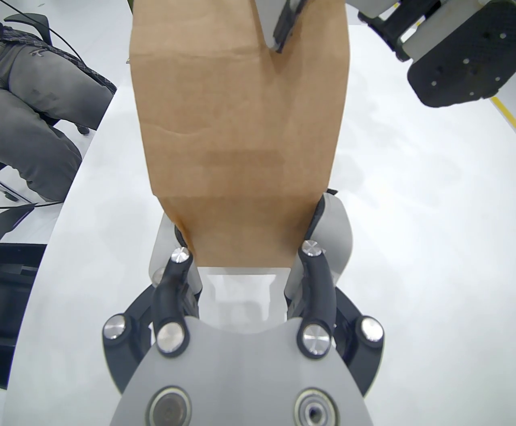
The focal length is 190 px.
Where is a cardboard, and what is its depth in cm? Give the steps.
Position in the image: (240, 123)
Edges: (141, 133), (338, 133)
Span in the image = 338 - 141 = 197 px
True span ≈ 8.0 cm
Depth = focal length · true span / span in the image = 190 · 8.0 / 197 = 7.7 cm
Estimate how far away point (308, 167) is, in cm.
8.2
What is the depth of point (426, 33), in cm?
8.6
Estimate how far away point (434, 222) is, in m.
0.177
